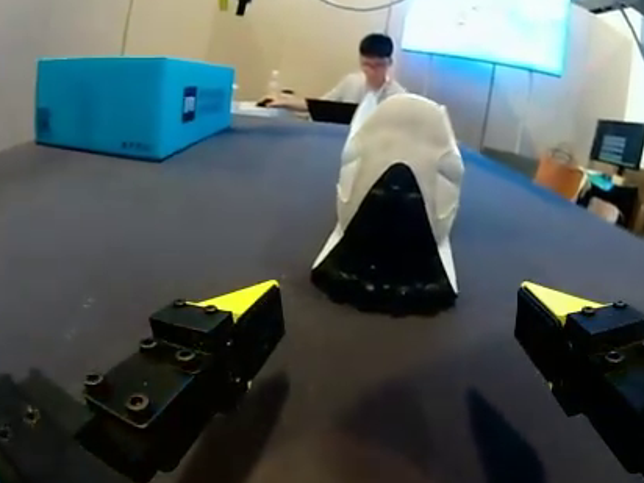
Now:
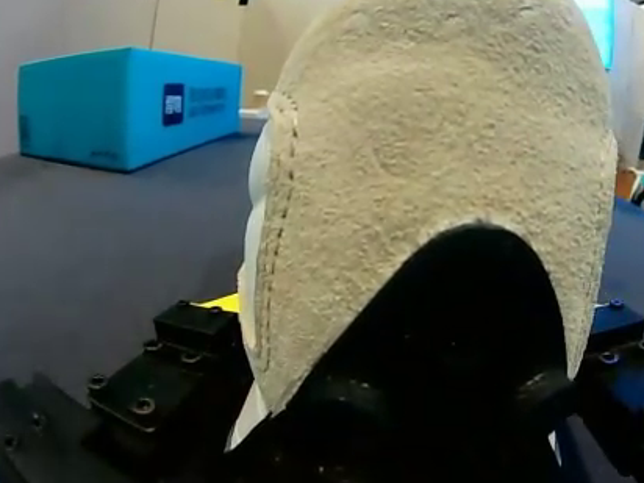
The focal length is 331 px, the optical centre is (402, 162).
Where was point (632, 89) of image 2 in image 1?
[584, 94]
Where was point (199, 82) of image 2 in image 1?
[206, 84]
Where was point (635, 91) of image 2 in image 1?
[587, 95]
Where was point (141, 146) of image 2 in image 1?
[168, 139]
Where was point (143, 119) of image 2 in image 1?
[170, 117]
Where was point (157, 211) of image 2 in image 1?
[204, 189]
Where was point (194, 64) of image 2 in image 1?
[203, 69]
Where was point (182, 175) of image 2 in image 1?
[206, 163]
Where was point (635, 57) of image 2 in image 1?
[589, 63]
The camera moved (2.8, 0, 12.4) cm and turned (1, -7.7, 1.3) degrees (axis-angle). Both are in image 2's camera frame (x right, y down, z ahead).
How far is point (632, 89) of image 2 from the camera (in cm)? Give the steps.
Same point in image 1: (584, 94)
Lens distortion: too large to triangulate
Depth by eye ≈ 204.6 cm
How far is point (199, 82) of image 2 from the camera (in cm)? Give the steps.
Same point in image 1: (206, 84)
Lens distortion: too large to triangulate
Depth by eye ≈ 43.0 cm
